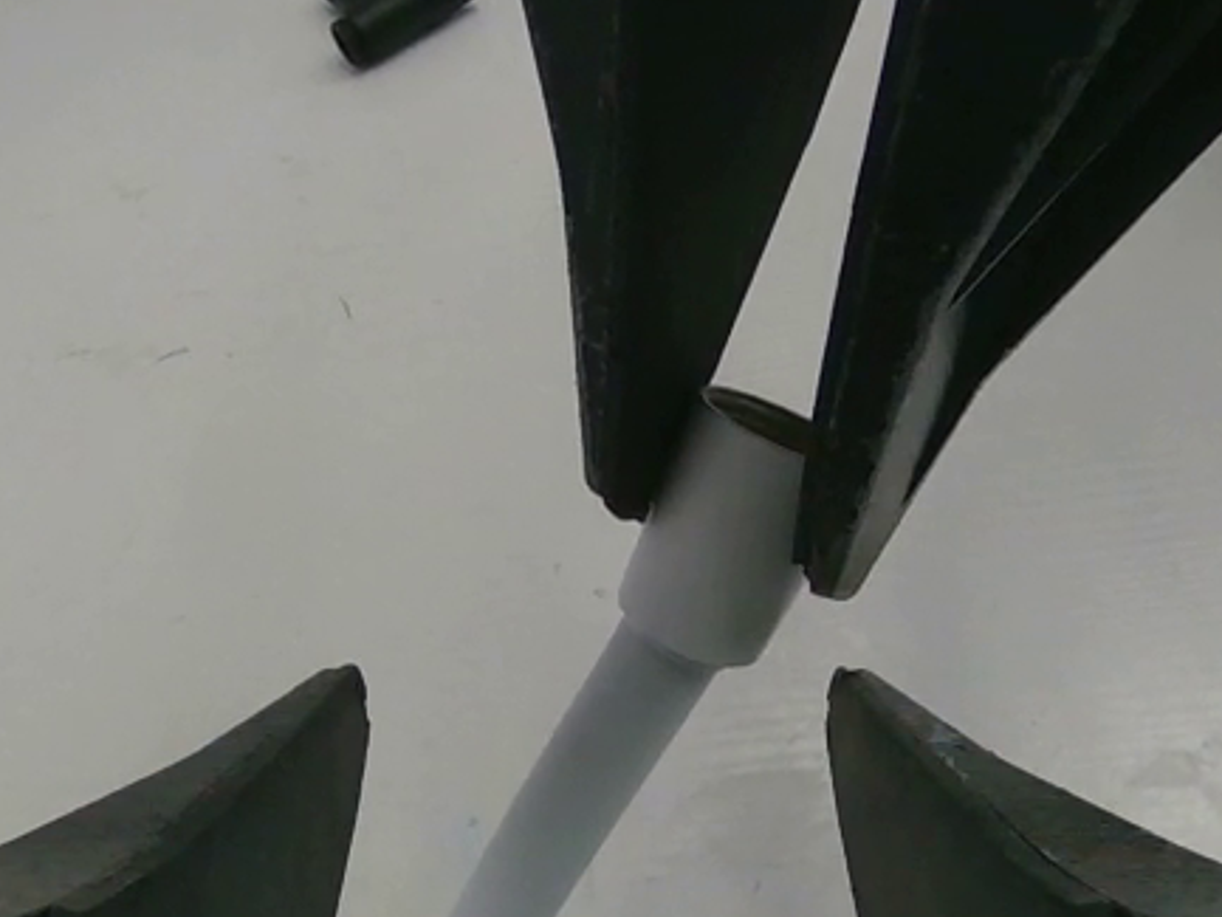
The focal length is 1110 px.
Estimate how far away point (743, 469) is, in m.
0.12
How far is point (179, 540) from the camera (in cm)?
37.0
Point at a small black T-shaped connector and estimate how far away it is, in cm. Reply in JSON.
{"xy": [382, 18], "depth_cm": 47.3}
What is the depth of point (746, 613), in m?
0.13
